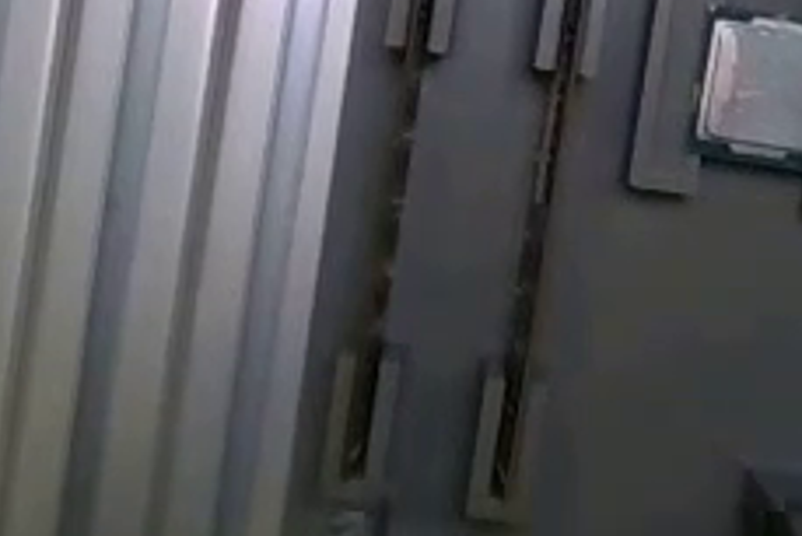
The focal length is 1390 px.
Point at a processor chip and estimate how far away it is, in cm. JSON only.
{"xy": [768, 71], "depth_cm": 33.9}
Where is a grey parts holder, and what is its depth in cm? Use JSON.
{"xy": [681, 317], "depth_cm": 35.3}
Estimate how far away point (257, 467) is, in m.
0.36
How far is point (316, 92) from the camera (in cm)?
35.4
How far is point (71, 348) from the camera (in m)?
0.35
